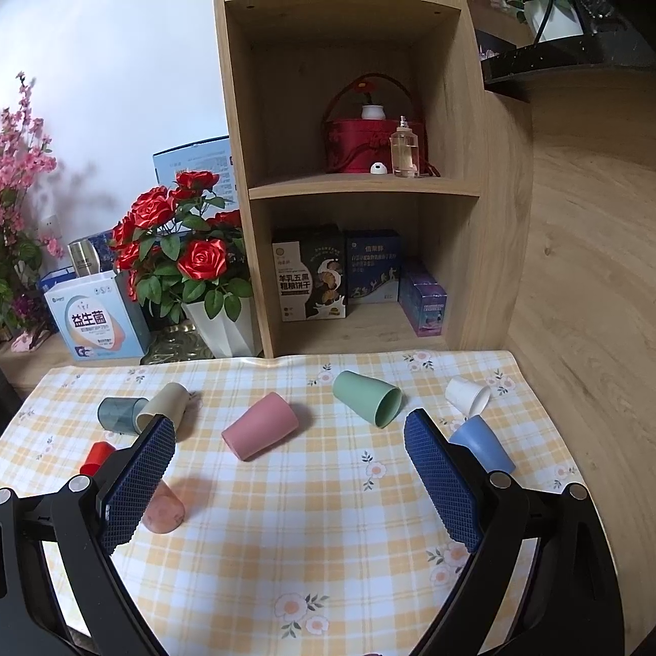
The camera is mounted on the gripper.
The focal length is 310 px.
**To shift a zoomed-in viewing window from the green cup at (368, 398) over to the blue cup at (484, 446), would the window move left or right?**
right

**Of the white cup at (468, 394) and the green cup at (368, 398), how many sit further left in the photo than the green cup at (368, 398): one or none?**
none

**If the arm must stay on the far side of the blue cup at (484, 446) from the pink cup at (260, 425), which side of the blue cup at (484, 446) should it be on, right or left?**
right

